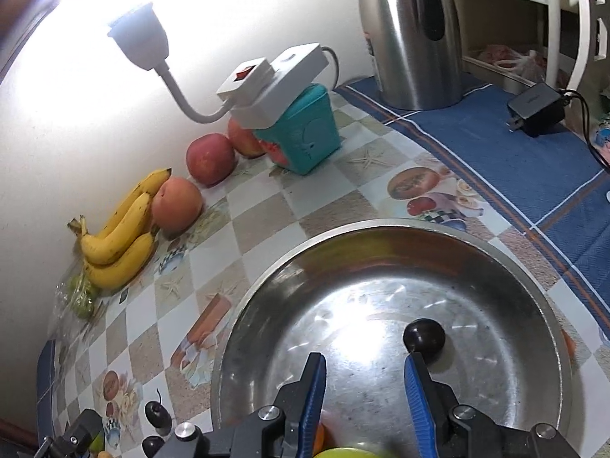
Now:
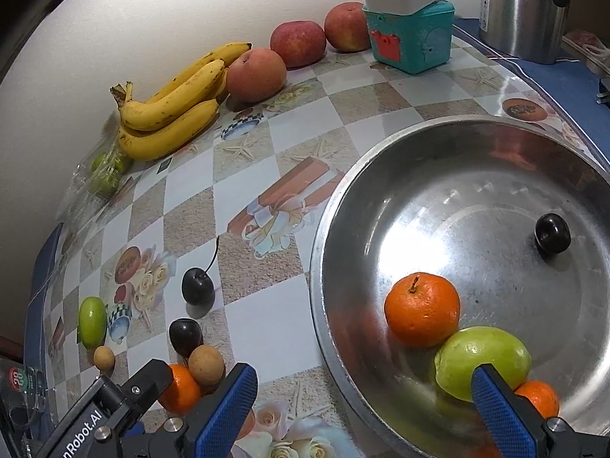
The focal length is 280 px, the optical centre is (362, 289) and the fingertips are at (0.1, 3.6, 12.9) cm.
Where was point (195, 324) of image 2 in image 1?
[160, 440]
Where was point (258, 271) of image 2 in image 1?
[194, 399]
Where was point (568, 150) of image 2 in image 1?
[441, 235]
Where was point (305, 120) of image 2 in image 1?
[213, 252]
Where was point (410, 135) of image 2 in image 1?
[278, 270]
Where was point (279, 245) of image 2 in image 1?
[204, 378]
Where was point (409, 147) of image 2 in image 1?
[279, 281]
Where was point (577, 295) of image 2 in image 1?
[463, 392]
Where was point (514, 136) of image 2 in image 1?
[381, 237]
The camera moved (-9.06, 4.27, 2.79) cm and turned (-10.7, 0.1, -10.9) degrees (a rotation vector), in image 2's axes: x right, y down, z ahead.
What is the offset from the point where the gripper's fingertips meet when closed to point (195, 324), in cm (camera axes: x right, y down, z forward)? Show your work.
In image 1: (160, 440)
Lens distortion: too large to triangulate
Estimated depth ≈ 16.6 cm
Right of the camera ≈ -11.4 cm
Down from the camera ≈ 2.4 cm
Offset = (right, down, depth) - fingertips = (-11.4, 2.4, 16.6) - (0.1, 3.6, 12.9) = (-11.5, -1.2, 3.7) cm
Between the fingers? no
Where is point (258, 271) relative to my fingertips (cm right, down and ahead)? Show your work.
In image 1: (194, 399)
Lens distortion: too large to triangulate
Estimated depth ≈ 18.8 cm
Right of the camera ≈ -7.3 cm
Down from the camera ≈ -1.3 cm
Offset = (right, down, depth) - fingertips = (-7.3, -1.3, 18.8) - (0.1, 3.6, 12.9) = (-7.4, -4.9, 5.9) cm
Between the fingers? no
